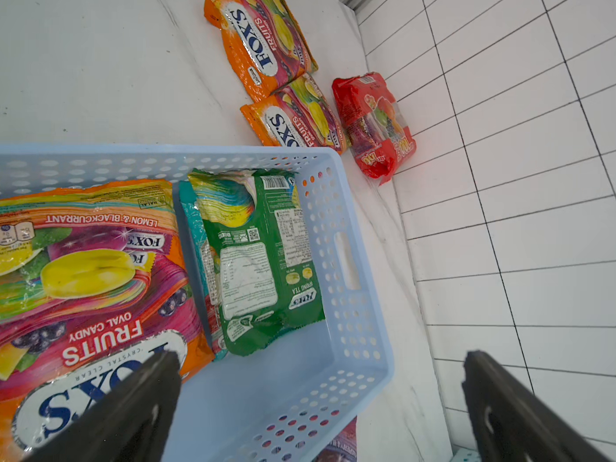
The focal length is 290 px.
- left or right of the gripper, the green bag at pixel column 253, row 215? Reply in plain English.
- I'm going with left.
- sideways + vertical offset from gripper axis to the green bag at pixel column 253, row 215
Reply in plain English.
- Aligning the claw with the green bag at pixel column 253, row 215 in the gripper's frame takes 7.4 cm to the left and 6.6 cm down.
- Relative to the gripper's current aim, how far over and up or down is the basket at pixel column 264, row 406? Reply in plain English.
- Slide 6.0 cm to the left and 22.7 cm down.
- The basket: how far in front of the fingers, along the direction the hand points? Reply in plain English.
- 12.1 cm forward.
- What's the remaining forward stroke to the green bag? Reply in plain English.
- Close to 20.7 cm.
